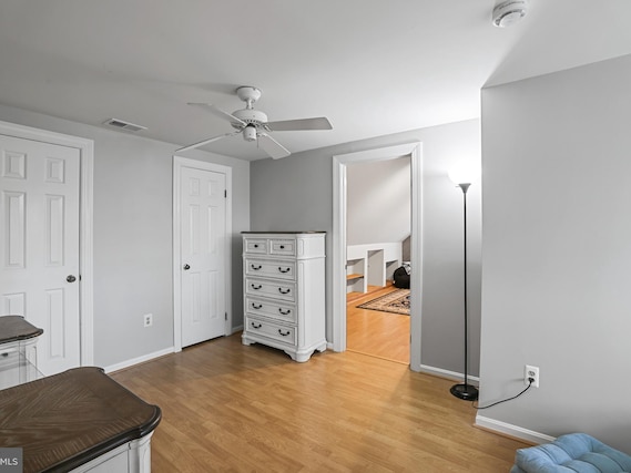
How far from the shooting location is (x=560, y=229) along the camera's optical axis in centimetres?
199

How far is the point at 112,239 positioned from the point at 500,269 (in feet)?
10.6

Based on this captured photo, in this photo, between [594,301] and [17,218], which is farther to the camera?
[17,218]

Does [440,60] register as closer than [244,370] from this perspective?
Yes

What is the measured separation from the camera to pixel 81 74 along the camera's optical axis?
191 centimetres

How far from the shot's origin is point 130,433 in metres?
0.83

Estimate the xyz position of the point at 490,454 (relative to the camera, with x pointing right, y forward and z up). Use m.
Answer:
(1.02, 1.94, -1.28)

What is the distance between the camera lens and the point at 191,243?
11.9 ft

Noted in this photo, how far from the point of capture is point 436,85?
2.19 m

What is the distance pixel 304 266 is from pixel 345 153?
4.25 feet

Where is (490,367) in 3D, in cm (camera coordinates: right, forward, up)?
(116, 220, -87)

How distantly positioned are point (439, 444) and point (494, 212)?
1.50 m

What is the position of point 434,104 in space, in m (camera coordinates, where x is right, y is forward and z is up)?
(0.89, 2.50, 1.00)

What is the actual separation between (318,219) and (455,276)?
5.08ft

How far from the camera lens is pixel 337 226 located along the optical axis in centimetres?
358

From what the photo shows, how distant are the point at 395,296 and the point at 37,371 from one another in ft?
19.3

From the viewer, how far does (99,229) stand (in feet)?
9.39

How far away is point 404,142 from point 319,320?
6.68ft

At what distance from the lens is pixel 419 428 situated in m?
2.19

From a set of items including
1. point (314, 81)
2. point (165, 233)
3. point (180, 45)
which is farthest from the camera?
point (165, 233)

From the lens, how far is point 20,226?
2416mm

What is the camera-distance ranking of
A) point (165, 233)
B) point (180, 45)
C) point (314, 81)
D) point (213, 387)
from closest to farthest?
point (180, 45) → point (314, 81) → point (213, 387) → point (165, 233)

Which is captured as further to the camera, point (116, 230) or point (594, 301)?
point (116, 230)
